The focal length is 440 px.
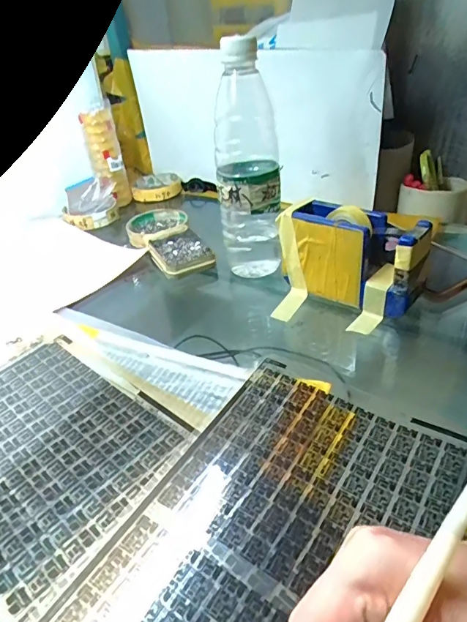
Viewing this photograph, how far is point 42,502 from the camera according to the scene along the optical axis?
27.7 centimetres

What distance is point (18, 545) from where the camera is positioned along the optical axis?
0.836ft

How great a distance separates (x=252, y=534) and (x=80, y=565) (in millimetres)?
95

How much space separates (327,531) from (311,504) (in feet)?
0.056

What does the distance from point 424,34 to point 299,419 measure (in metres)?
0.592

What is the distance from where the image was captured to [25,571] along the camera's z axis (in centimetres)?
24.2

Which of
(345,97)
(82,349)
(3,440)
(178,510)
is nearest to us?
(178,510)

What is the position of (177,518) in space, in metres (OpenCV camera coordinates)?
(-0.032, 0.120, 0.257)

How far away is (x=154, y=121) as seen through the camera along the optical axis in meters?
0.768

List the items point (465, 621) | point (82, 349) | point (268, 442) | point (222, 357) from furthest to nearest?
1. point (222, 357)
2. point (82, 349)
3. point (268, 442)
4. point (465, 621)

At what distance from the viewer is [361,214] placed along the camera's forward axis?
40.2cm

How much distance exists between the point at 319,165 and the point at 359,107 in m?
0.101

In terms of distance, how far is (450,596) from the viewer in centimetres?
16.3

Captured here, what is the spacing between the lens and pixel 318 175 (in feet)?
2.079

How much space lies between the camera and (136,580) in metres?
0.230

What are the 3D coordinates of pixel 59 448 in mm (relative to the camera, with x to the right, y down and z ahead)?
(-122, 97, 311)

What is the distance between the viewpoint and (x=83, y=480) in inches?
11.27

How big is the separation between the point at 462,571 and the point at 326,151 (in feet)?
1.768

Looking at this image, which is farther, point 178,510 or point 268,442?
point 268,442

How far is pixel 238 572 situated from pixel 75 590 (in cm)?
8.5

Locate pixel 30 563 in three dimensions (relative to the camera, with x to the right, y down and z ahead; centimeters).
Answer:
(-11.2, 13.9, 24.5)

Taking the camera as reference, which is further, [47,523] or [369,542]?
[47,523]
